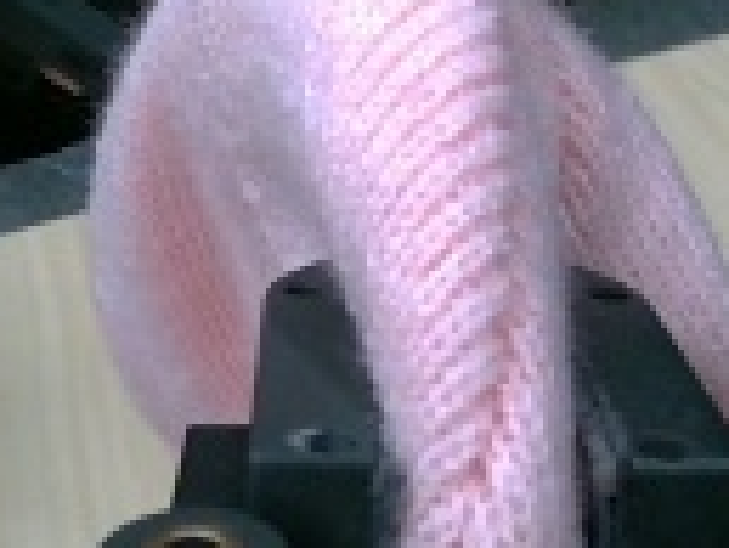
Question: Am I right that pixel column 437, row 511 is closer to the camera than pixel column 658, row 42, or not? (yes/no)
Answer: yes

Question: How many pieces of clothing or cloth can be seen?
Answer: There appears to be one, draped in folds.

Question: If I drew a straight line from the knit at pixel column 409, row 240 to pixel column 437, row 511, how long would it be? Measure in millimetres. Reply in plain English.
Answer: The knit at pixel column 409, row 240 and pixel column 437, row 511 are 18 millimetres apart.

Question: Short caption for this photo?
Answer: Pink knitted fabric held in a dark gripper

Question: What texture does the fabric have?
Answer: It has a ribbed, knitted texture with slightly fuzzy edges.

